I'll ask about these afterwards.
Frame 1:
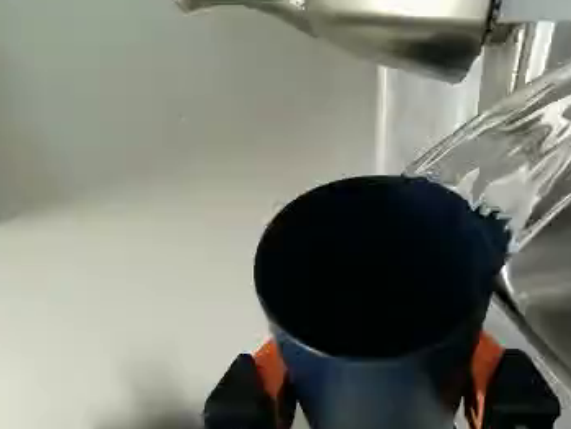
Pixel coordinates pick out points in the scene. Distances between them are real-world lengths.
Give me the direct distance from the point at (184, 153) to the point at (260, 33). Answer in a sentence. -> The segment joining the point at (184, 153) and the point at (260, 33) has a length of 145 mm.
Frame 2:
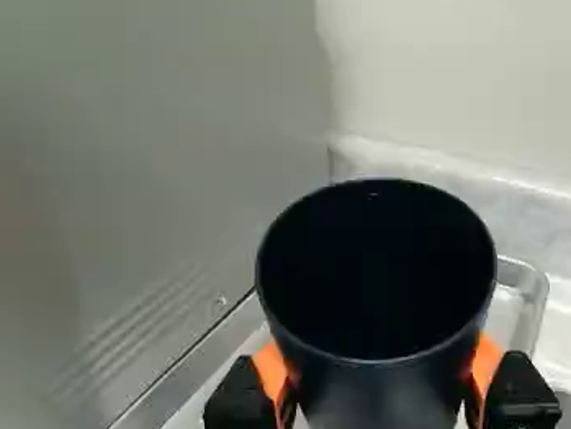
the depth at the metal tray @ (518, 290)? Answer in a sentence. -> Seen from the camera, the metal tray @ (518, 290) lies at a depth of 328 mm.
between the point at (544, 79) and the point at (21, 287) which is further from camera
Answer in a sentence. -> Comparing the point at (21, 287) and the point at (544, 79), the more distant object is the point at (544, 79).
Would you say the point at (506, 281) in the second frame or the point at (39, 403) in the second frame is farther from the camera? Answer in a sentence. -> When the point at (506, 281) in the second frame and the point at (39, 403) in the second frame are compared by camera distance, the farther is the point at (506, 281) in the second frame.
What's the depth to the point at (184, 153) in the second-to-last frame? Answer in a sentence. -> The range from the camera to the point at (184, 153) in the second-to-last frame is 464 mm.
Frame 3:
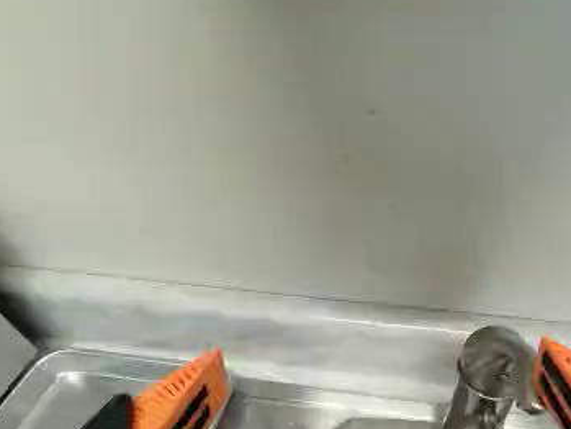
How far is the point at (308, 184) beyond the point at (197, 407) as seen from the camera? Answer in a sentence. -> Subtracting the depth of the point at (197, 407) from that of the point at (308, 184) gives 171 mm.
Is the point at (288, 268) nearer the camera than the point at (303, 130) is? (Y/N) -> N
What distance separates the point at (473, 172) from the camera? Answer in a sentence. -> Looking through the camera, the point at (473, 172) is about 277 mm away.
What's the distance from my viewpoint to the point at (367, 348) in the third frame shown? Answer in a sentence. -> The point at (367, 348) in the third frame shown is at a depth of 398 mm.
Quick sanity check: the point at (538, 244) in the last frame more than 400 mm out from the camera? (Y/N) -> N
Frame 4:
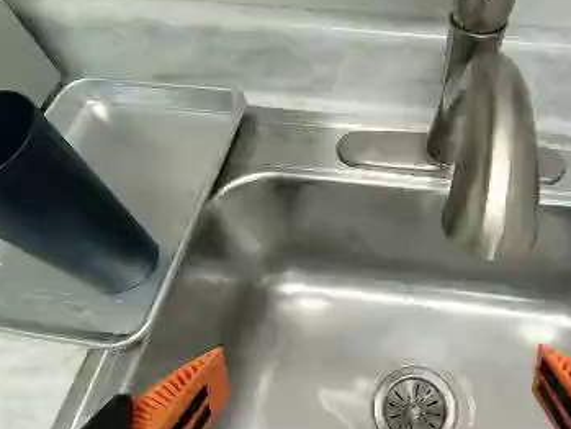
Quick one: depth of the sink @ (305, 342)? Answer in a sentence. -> The camera is separated from the sink @ (305, 342) by 558 mm.
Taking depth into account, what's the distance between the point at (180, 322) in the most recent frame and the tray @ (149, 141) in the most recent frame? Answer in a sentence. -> The Euclidean distance from the point at (180, 322) in the most recent frame to the tray @ (149, 141) in the most recent frame measures 234 mm.
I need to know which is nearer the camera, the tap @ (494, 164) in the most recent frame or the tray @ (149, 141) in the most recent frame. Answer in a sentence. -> Depth-wise, of the tap @ (494, 164) in the most recent frame and the tray @ (149, 141) in the most recent frame, the nearer is the tap.
